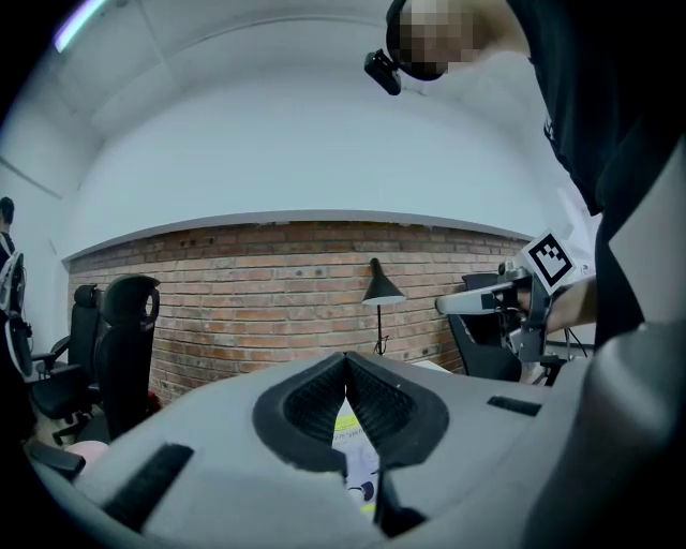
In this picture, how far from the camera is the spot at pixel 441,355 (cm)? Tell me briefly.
The camera is 72.8 cm from the spot at pixel 441,355.
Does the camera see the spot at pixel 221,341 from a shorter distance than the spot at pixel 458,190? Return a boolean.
True
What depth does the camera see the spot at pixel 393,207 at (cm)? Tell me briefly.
64.9 cm from the camera.
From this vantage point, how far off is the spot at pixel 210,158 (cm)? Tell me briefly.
It's roughly 56.8 cm from the lens.
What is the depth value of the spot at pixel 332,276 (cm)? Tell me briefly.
Approximately 71.4 cm.
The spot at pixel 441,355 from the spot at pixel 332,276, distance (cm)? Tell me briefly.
roughly 70.3 cm
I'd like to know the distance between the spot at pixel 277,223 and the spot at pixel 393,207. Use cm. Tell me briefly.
About 53.5 cm, straight-line.
